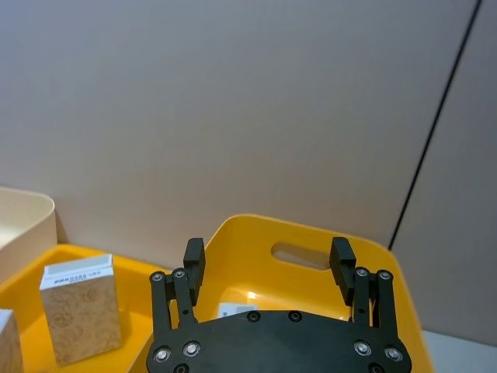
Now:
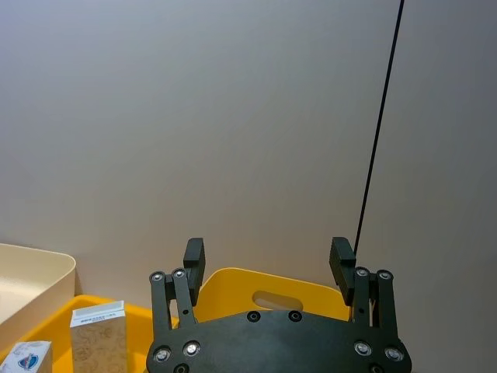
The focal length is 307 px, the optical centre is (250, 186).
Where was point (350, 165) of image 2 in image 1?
[419, 79]
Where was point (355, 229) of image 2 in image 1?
[412, 169]
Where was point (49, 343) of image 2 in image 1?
[9, 311]
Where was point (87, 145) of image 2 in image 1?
[52, 50]
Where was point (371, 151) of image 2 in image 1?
[454, 59]
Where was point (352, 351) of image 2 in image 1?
on the gripper
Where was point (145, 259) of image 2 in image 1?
[139, 203]
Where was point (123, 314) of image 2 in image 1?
[111, 272]
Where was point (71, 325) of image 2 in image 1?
[42, 287]
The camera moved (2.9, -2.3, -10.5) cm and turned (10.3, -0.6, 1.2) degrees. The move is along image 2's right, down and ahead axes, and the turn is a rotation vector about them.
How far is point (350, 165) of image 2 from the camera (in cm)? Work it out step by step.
Match in image 1: (419, 79)
Lens distortion: small
Without the rotation = (419, 79) rotated by (-10.3, 0.6, -1.2) degrees = (414, 134)
Parallax in x = 414 - 350 = 64 px
Pixels from centre = 414 - 250 = 164 px
Depth = (focal length * move right - pixels from centre * move ahead) / parallax = (307 * 2.9 - 164 * (-10.5)) / 64 = (890.3 - (-1722)) / 64 = 2612.3 / 64 = 40.8 cm
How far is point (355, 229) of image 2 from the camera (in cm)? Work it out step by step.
Match in image 1: (412, 169)
Lens distortion: small
Without the rotation = (412, 169) rotated by (-10.3, 0.6, -1.2) degrees = (417, 221)
Parallax in x = 417 - 355 = 62 px
Pixels from centre = 417 - 250 = 167 px
Depth = (focal length * move right - pixels from centre * move ahead) / parallax = (307 * 2.9 - 167 * (-10.5)) / 62 = (890.3 - (-1753.5)) / 62 = 2643.8 / 62 = 42.6 cm
